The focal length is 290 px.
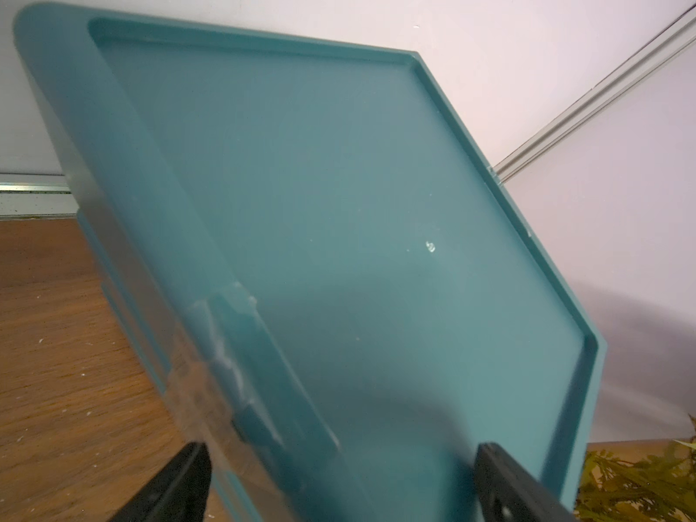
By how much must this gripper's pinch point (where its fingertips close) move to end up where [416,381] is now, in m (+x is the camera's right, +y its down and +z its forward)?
(0.022, -0.017, 0.003)

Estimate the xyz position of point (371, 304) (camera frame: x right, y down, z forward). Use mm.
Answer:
(8, 14, 100)

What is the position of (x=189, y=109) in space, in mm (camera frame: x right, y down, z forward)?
(-49, -43, 92)

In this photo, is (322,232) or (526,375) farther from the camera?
(526,375)

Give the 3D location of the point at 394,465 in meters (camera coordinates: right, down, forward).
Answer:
(0.013, 0.053, 0.079)

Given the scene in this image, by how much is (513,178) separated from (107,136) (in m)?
0.66

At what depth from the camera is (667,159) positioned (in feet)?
1.45

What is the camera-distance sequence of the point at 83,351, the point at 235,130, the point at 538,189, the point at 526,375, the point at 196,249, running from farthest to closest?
1. the point at 538,189
2. the point at 83,351
3. the point at 526,375
4. the point at 235,130
5. the point at 196,249

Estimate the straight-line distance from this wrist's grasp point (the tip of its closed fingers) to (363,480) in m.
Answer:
0.02

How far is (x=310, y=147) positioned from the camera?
114 mm

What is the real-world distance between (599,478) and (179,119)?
24.60 inches

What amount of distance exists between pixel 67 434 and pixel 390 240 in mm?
261

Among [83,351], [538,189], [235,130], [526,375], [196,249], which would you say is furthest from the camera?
[538,189]

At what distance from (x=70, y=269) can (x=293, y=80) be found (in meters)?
0.25

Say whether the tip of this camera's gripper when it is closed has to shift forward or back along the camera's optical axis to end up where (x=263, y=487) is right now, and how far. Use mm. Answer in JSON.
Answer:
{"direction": "back", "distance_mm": 31}

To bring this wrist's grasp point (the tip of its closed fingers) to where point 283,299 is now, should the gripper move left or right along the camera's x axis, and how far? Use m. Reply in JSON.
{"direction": "left", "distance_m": 0.019}

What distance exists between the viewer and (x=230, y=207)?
0.281ft

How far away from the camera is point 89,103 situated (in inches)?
2.94

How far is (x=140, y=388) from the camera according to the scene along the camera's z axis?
232 mm

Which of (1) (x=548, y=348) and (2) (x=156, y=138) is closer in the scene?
(2) (x=156, y=138)

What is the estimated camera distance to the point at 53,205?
25.7 cm

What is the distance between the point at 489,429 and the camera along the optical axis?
103 mm

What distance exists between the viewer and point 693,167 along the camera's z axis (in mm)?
428

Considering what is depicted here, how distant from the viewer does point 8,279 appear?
222 millimetres

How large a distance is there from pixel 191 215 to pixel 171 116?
3.5 centimetres

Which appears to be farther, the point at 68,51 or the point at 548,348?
the point at 548,348

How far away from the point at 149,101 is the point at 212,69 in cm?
2.7
